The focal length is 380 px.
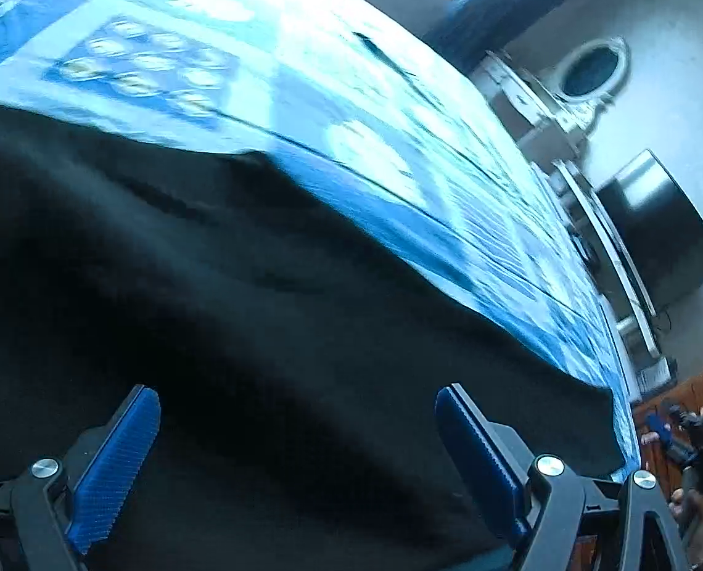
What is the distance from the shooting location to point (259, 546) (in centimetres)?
12.2

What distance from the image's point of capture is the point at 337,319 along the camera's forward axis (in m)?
0.214

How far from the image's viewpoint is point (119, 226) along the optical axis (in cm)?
13.3

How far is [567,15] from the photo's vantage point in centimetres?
223.4

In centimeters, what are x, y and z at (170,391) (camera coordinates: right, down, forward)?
(-7.1, 4.3, 13.4)

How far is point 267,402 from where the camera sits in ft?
0.525

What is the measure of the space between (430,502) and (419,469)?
0.022 metres

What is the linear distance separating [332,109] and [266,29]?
0.618ft

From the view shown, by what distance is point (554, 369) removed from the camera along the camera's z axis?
0.372 m

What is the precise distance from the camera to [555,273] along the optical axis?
64.8 cm

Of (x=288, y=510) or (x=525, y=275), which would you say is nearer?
(x=288, y=510)

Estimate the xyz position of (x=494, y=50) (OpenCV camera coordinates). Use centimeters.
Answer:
(131.7, -200.2, 264.9)

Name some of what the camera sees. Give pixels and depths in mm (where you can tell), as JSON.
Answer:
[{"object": "blue patterned bedspread", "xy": [184, 20], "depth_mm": 311}, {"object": "dark TV screen", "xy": [665, 230]}, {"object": "oval mirror", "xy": [590, 70]}, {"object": "black pants", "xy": [171, 304]}]

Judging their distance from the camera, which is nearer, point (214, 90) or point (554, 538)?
point (554, 538)

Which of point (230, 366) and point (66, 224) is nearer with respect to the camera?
point (66, 224)

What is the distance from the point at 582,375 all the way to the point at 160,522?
58.8cm

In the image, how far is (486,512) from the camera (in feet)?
0.254

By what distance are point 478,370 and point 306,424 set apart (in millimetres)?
174
